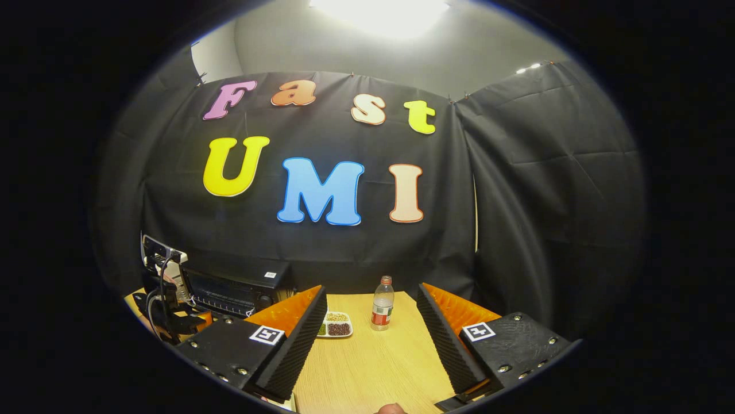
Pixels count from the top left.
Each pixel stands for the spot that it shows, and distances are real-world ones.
Question: For the log: distance between the spot at pixel 251,219 and the spot at pixel 352,186? Reply in plain English.
Answer: It comes to 42.9 centimeters.

Question: How far from the camera would you say the spot at pixel 503,207 is? Reply in plain English.
Answer: Approximately 68.8 centimeters.

Question: Tell me how far it is between the spot at pixel 293,223 and the spot at pixel 270,200. Reply in plain English.
Answer: 13.9 centimeters

Question: Guess how far the spot at pixel 251,219 is from the lens. Reply in plain English.
Answer: Looks like 60.2 centimeters.

Question: Is it the spot at pixel 335,233 or the spot at pixel 441,200 that's closer to the camera? Reply in plain English.
Answer: The spot at pixel 335,233 is closer.

Question: the depth at the spot at pixel 270,200? Reply in plain English.
Answer: 62.5 centimeters.

Question: Tell me the distance from the viewpoint to the spot at pixel 352,186. Reply in plain English.
Answer: 70.7 centimeters, roughly.

